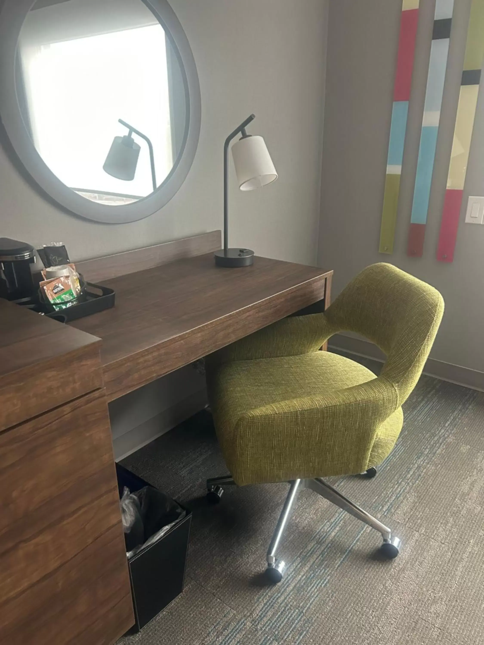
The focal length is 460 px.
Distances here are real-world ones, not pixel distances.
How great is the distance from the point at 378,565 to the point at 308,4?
2.29 metres

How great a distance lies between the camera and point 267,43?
1926 mm

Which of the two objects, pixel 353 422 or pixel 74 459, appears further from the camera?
pixel 353 422

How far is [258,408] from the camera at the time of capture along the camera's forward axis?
1.18 metres

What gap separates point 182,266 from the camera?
1714 mm

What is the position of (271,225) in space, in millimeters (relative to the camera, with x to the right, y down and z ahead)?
(142, -468, 2234)

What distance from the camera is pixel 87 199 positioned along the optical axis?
4.77 ft

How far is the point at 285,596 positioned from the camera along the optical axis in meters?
1.31

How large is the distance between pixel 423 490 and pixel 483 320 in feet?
3.16

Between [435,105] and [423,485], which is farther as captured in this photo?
[435,105]

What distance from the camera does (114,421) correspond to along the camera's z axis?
1.75 m

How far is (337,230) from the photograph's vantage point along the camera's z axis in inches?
100

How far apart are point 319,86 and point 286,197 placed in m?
0.59

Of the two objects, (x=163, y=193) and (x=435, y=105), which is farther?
(x=435, y=105)

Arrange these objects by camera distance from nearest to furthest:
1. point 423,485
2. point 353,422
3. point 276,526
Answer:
point 353,422 → point 276,526 → point 423,485

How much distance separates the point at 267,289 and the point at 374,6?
1570 mm

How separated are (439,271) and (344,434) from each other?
142 centimetres

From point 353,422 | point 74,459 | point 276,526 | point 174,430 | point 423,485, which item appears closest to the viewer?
point 74,459

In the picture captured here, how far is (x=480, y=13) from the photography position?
1.86 metres

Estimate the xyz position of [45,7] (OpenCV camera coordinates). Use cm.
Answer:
(-53, -85, 125)

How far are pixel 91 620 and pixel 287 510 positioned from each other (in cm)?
63

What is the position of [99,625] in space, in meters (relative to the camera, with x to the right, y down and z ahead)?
(-0.33, 0.71, 1.08)

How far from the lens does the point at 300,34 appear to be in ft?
6.86
